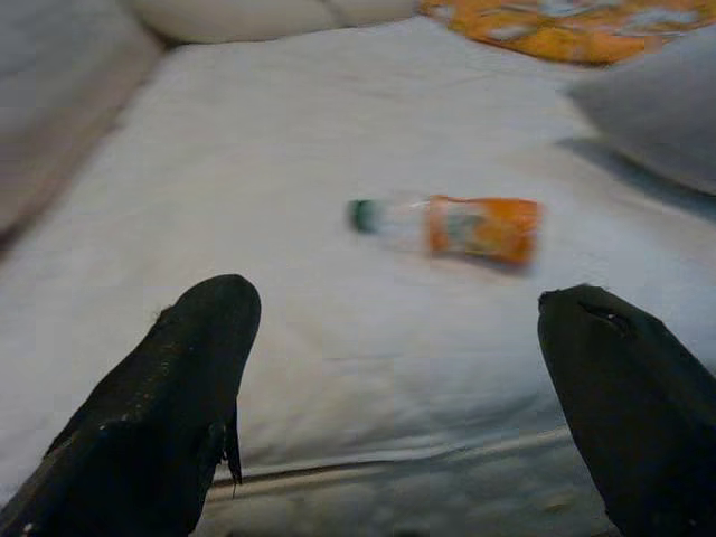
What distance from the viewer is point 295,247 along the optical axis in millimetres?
470

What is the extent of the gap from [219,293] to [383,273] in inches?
13.54

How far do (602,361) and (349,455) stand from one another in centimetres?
32.1

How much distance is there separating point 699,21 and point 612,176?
0.75m

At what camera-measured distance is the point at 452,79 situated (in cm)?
84.6

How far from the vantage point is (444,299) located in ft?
1.33

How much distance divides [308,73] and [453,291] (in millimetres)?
678

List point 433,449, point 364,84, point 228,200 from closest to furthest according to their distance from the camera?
point 433,449 → point 228,200 → point 364,84

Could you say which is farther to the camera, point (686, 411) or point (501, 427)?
point (501, 427)

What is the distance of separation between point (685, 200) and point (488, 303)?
264 mm

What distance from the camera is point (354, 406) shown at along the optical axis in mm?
364

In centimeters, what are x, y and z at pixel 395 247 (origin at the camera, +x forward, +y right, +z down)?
(45.6, 3.3, -2.1)

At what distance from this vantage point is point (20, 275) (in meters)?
0.47

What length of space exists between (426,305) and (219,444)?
0.33 m

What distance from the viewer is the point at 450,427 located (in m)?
0.36

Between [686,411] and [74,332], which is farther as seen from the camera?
[74,332]

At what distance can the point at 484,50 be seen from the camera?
94.5 cm

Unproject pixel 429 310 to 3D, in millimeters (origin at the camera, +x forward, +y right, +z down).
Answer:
(398, 58, 36)

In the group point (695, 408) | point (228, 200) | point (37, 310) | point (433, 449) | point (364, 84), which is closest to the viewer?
point (695, 408)

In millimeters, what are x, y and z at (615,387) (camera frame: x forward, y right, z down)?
(74, 41, 19)

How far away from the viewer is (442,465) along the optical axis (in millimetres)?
376

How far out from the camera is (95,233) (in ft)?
1.70
